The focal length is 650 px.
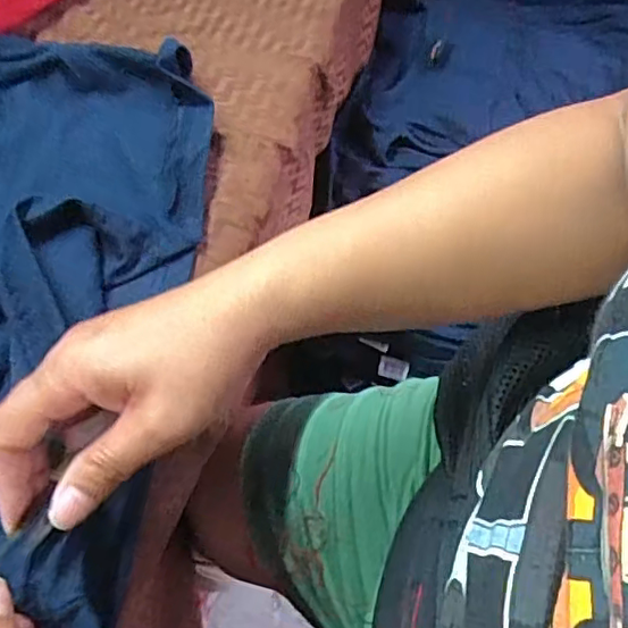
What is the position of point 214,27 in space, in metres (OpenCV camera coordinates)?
(-0.086, -0.246, 0.549)

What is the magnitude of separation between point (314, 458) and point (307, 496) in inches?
1.01

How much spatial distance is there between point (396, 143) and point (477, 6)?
33.6cm

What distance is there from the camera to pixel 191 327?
258mm

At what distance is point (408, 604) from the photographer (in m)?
0.297

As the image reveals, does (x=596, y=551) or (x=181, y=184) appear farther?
(x=181, y=184)

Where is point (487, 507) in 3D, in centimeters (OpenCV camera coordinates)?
(6.9, 7.6, 25.8)

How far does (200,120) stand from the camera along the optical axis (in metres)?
0.428

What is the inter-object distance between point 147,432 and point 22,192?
23.2 centimetres

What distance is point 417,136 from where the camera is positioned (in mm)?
659

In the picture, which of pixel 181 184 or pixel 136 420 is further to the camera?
pixel 181 184

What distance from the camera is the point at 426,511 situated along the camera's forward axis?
0.332 meters

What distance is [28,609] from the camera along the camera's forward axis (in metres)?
0.271

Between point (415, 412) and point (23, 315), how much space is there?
242mm

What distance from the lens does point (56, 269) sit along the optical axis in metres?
0.355

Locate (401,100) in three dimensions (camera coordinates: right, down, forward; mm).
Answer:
(96, -235, 696)

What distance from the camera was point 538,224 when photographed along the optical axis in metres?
0.272

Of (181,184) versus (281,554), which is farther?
(281,554)

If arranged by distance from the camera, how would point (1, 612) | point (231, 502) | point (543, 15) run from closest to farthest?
point (1, 612) → point (231, 502) → point (543, 15)

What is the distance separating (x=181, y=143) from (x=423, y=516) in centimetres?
26.9

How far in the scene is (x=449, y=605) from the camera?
272 millimetres

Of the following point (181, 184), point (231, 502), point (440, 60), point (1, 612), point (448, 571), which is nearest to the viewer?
point (1, 612)

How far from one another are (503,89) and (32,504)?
0.661 meters
